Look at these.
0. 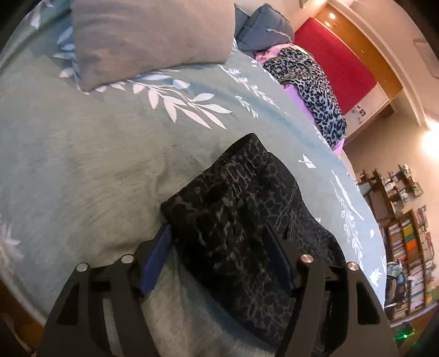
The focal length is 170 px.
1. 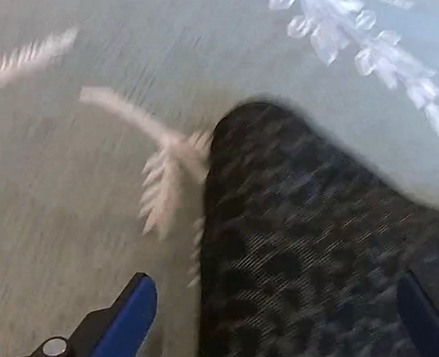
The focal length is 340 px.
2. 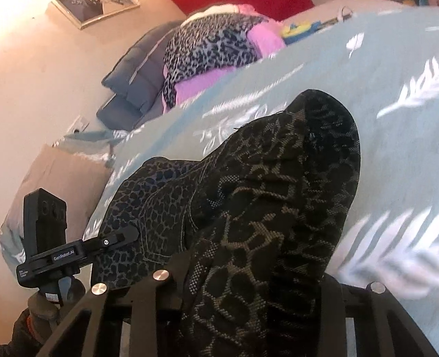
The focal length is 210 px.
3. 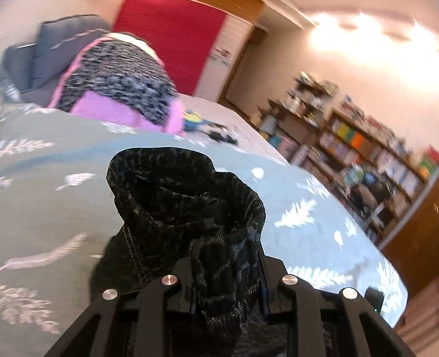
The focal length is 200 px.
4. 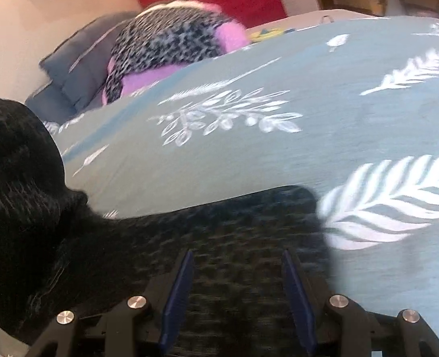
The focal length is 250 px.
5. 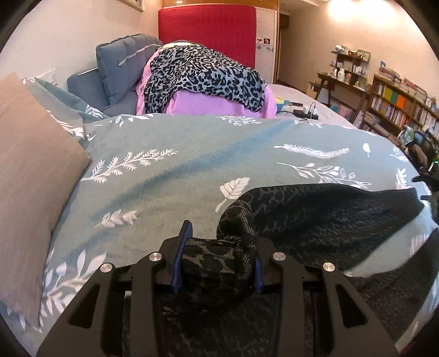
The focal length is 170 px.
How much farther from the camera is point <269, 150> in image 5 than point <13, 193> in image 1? 27.8 centimeters.
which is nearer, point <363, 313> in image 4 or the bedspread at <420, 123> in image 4 Point <363, 313> in image 4.
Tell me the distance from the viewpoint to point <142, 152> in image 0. 14.3 centimeters.
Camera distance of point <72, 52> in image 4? 115.2 centimeters.
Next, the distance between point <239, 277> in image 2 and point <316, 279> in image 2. 3.5 centimeters.
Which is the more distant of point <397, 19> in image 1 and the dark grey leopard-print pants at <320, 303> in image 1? Point <397, 19> in image 1.
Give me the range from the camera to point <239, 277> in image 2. 6.7 centimeters.
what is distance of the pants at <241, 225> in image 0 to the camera 12.2 centimeters.
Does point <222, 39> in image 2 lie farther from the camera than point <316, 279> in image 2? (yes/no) Yes.
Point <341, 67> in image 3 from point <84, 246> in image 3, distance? 354.0 centimeters.
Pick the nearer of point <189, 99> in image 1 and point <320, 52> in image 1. Point <189, 99> in image 1.
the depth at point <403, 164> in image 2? 16.6 centimeters.
